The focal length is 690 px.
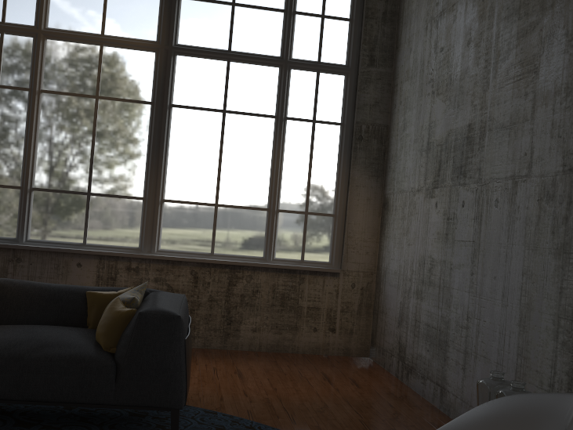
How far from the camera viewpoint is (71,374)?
13.4ft

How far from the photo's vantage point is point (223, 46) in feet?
25.2

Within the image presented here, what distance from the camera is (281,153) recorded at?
7750 mm

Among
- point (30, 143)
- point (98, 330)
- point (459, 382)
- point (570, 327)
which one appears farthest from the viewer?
point (30, 143)

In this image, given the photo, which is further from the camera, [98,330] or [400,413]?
[400,413]

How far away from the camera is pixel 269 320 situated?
7.66 m

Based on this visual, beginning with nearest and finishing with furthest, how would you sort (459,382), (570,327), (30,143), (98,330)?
(570,327) < (98,330) < (459,382) < (30,143)

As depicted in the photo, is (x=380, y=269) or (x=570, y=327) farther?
(x=380, y=269)

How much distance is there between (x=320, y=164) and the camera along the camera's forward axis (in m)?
7.83

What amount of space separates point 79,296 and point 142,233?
2.58 m

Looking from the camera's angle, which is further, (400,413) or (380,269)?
(380,269)

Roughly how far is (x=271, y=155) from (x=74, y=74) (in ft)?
7.45

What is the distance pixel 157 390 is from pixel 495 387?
6.32 ft

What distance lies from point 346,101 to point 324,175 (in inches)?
34.6

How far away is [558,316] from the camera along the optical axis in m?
4.04

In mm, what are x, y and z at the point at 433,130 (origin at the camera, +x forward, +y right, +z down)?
(6424, 1358, -784)

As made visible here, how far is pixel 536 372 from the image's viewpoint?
4.23 meters

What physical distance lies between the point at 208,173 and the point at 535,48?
3.99 metres

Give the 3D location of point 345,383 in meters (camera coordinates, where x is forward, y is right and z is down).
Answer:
(6.38, 0.54, 1.56)

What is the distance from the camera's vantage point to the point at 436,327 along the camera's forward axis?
5.92m

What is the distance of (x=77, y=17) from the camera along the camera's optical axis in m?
7.45

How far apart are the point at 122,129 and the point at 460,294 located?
4.05 metres

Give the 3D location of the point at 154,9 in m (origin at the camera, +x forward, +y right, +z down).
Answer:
(7.57, -1.42, -2.23)
